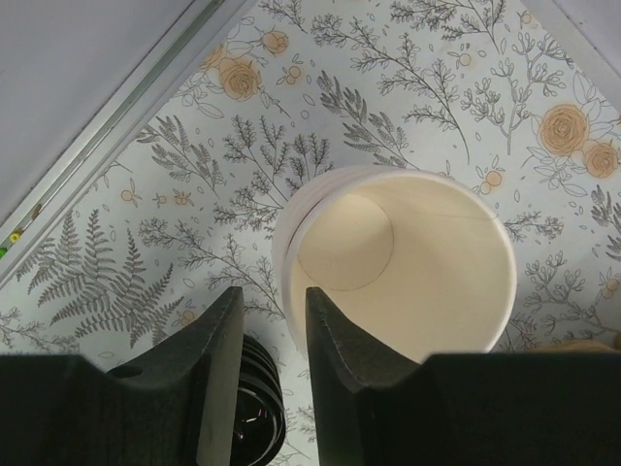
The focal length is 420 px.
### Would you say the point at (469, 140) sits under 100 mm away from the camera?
no

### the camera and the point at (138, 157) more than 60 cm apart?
no

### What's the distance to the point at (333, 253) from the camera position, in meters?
About 0.268 m from the camera.

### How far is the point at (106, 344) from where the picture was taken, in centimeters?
Maybe 32.7 cm.

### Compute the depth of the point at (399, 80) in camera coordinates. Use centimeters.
Looks like 32.2 cm.

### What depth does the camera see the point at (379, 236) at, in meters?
Close to 0.265 m.

